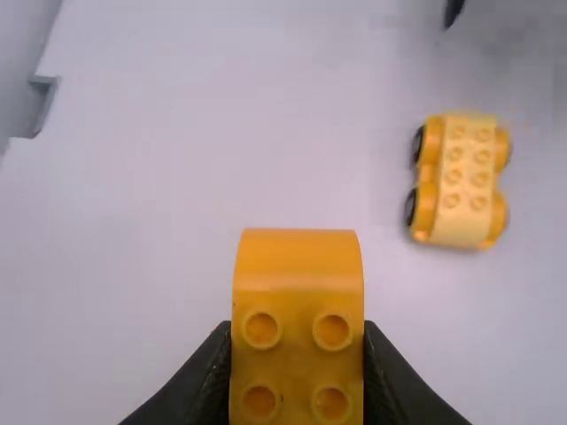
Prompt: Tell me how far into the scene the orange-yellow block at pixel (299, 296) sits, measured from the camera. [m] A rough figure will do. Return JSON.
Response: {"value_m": 0.08}

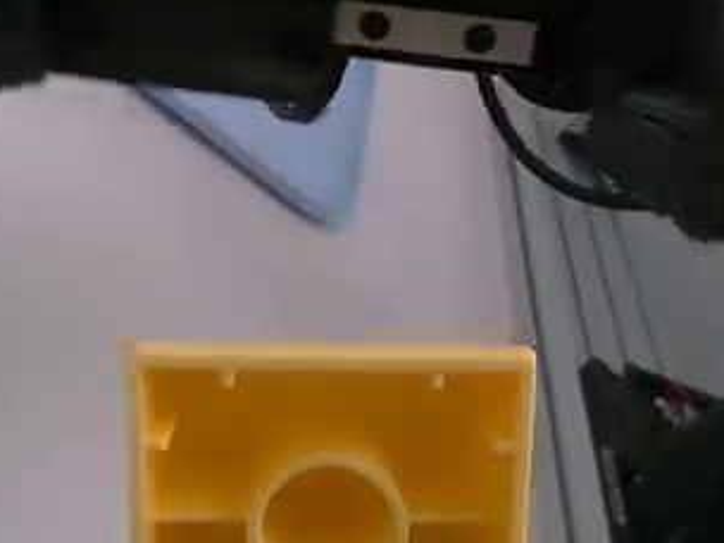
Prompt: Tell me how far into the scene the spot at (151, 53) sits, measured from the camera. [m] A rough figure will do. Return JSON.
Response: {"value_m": 0.17}

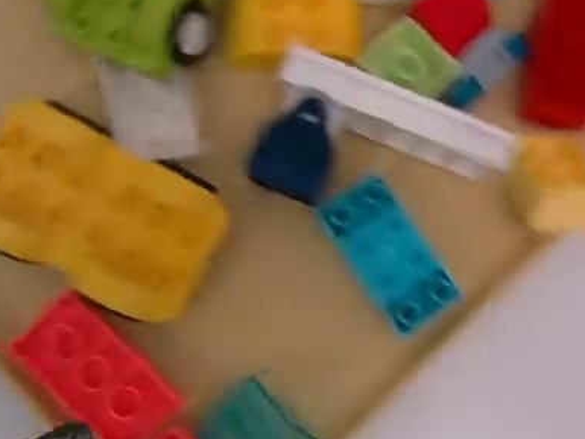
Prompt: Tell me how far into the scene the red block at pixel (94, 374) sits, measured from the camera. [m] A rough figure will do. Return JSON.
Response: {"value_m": 0.24}

